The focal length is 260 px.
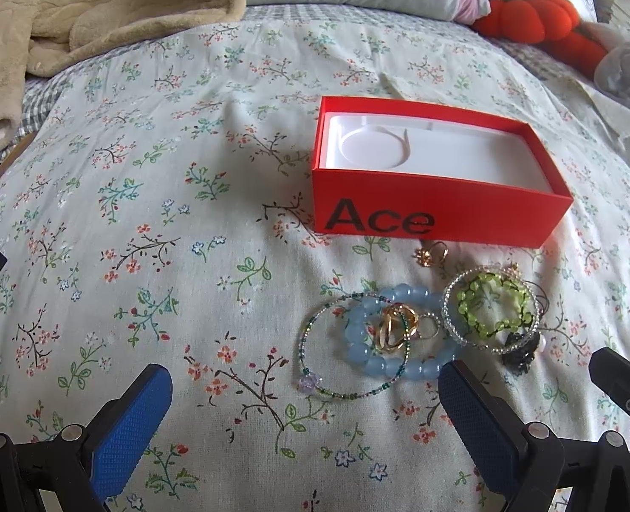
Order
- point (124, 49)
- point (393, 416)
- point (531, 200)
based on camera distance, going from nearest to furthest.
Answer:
1. point (393, 416)
2. point (531, 200)
3. point (124, 49)

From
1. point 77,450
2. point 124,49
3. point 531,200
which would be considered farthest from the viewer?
point 124,49

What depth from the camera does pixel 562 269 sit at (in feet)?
0.617

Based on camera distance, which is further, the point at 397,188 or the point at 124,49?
the point at 124,49

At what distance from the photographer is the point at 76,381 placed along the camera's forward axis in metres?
0.139

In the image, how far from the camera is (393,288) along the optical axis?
7.49 inches

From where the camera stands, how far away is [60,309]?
0.167 metres

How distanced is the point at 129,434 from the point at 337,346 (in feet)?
0.396

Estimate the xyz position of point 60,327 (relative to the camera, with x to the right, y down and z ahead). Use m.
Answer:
(-0.177, 0.048, 0.159)

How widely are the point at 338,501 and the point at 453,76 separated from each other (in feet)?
1.683

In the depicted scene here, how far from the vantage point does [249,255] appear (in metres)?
0.201

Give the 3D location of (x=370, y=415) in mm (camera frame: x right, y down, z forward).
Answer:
(29, 81, 143)

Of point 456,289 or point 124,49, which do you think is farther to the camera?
point 124,49

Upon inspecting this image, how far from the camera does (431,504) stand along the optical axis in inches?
4.32

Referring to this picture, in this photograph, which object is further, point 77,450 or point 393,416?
point 393,416

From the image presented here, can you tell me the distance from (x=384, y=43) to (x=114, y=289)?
1.539 feet

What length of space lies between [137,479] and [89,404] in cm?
5.4

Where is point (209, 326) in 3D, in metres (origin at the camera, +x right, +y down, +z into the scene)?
(-0.062, 0.041, 0.171)

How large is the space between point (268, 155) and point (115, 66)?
415mm

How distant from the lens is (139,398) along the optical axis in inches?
2.99

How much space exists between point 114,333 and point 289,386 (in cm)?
11.4

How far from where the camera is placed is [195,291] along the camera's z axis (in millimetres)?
183

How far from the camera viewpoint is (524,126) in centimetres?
20.4
